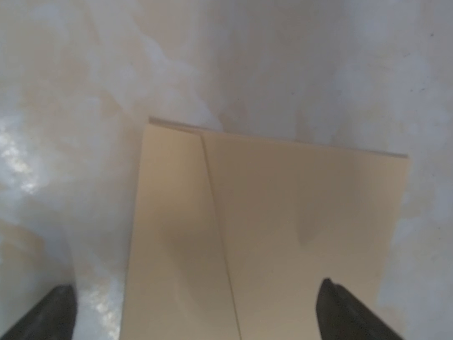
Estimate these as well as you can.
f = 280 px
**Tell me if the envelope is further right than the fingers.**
yes

